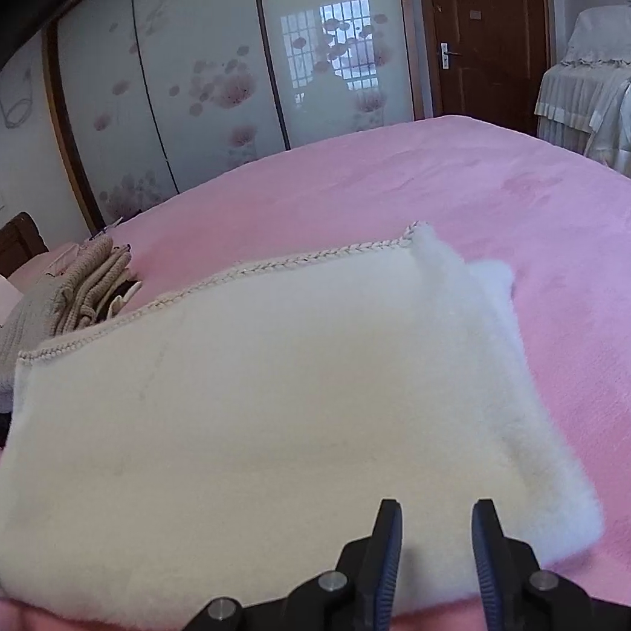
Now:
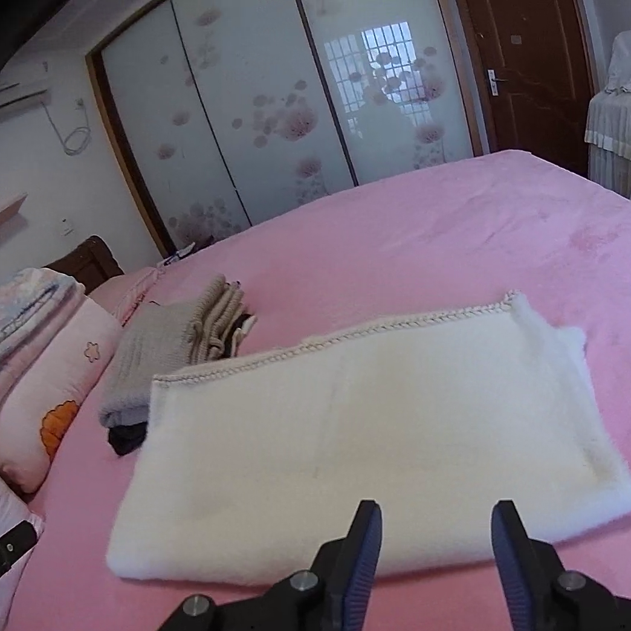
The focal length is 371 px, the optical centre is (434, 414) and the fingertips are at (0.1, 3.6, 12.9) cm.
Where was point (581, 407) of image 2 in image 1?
[500, 368]
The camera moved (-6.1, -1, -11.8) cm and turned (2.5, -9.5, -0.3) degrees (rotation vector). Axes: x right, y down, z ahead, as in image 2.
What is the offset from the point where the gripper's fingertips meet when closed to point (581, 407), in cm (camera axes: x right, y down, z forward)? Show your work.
Match in image 1: (500, 368)
Lens distortion: small
Without the rotation = (500, 368) rotated by (-2.5, 9.5, 0.3) degrees = (566, 383)
Shift in y = 383 - 407 = -24 px
Pixels from centre = 383 - 414 = -31 px
Depth = (focal length × move down - pixels from centre × move ahead) / shift = (371 × (-1) - (-31) × (-11.8)) / (-24) = (-371 - 365.8) / (-24) = -736.8 / (-24) = 30.7 cm
Right of the camera ≈ 12.8 cm
Down from the camera ≈ -0.6 cm
Offset = (right, down, depth) - fingertips = (12.8, -0.6, 30.7) - (0.1, 3.6, 12.9) = (12.7, -4.2, 17.8) cm
Is that point where the fingertips would close? no
